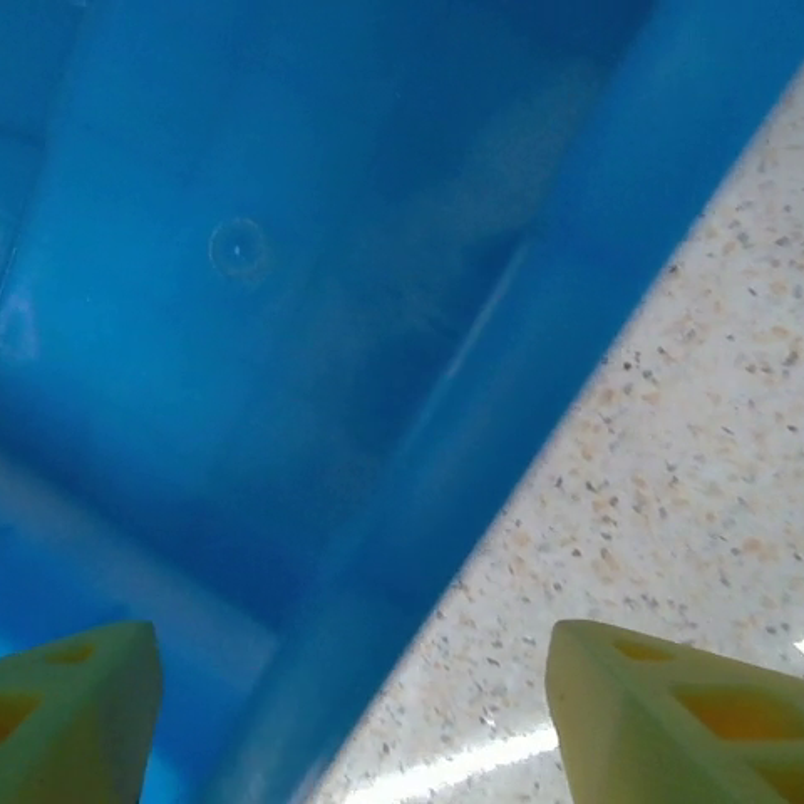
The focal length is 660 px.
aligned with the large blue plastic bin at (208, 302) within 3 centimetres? no
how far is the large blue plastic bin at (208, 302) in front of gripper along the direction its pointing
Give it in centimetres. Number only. 10.2
